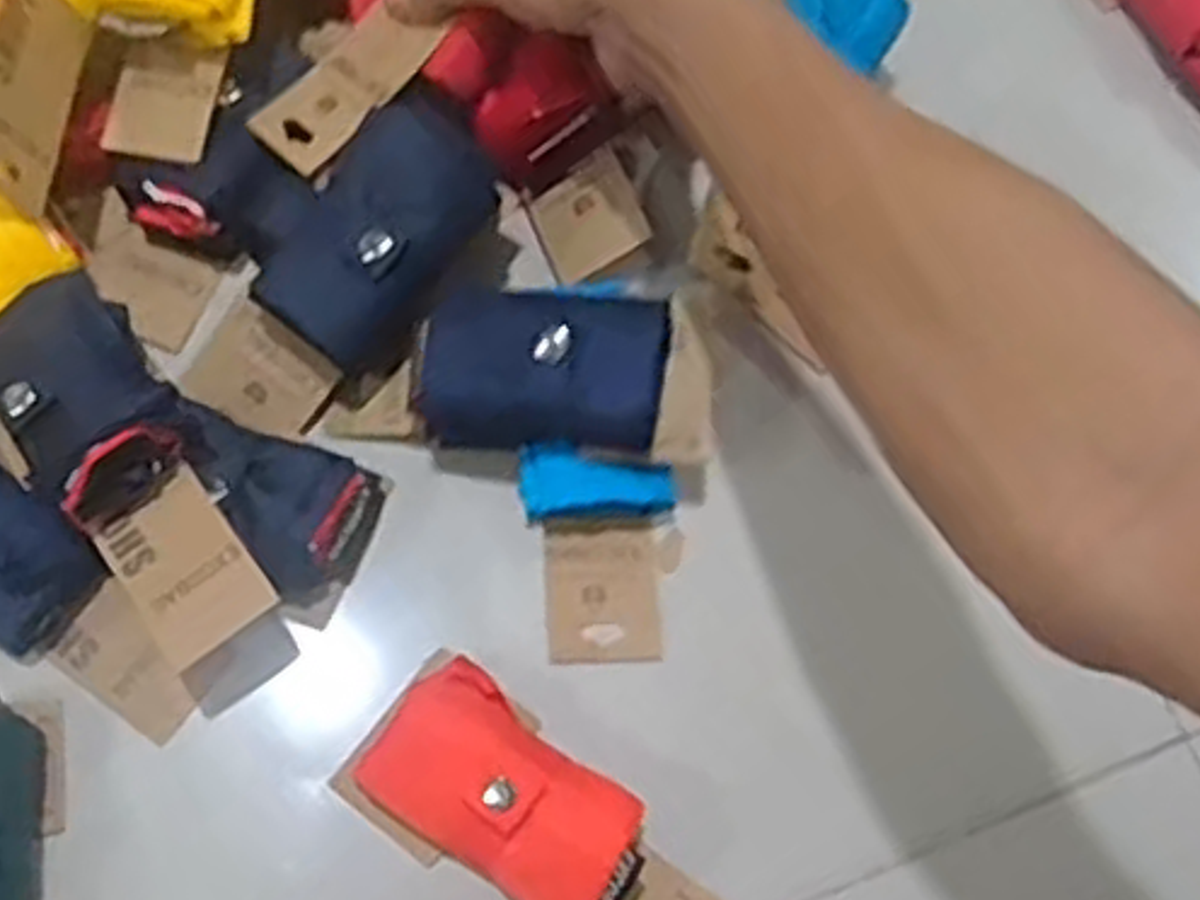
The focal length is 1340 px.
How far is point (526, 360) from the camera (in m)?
0.499
